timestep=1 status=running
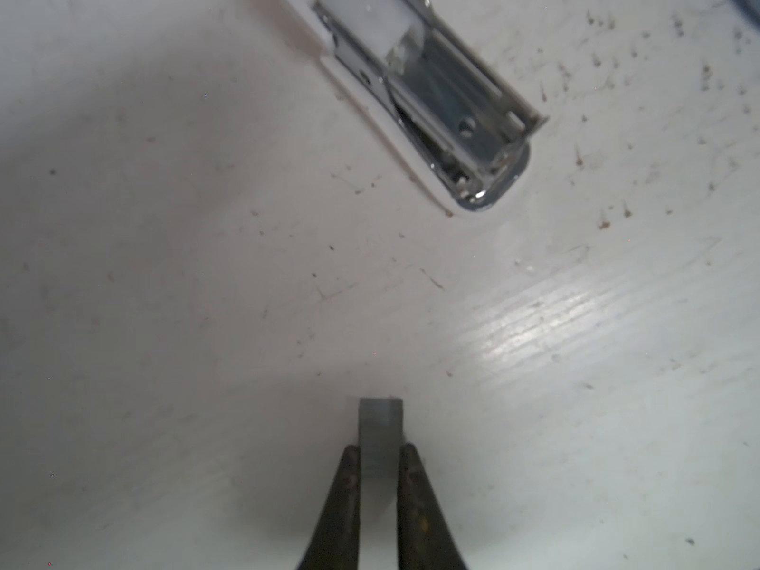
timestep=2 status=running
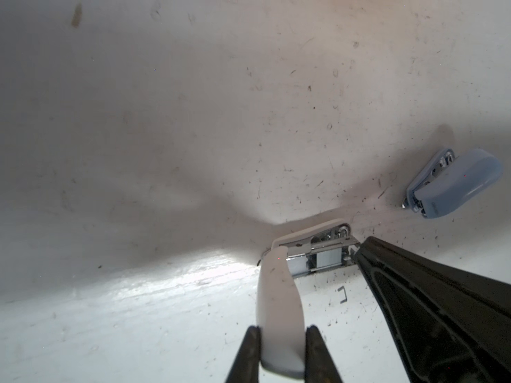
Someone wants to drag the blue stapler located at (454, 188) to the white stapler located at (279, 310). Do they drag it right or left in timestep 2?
left
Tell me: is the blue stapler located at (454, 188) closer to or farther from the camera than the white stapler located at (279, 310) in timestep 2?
farther
